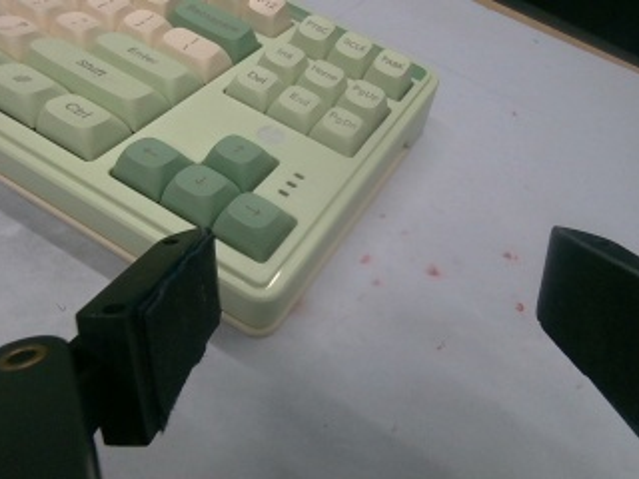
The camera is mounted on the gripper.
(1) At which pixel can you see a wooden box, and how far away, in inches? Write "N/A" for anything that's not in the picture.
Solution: N/A
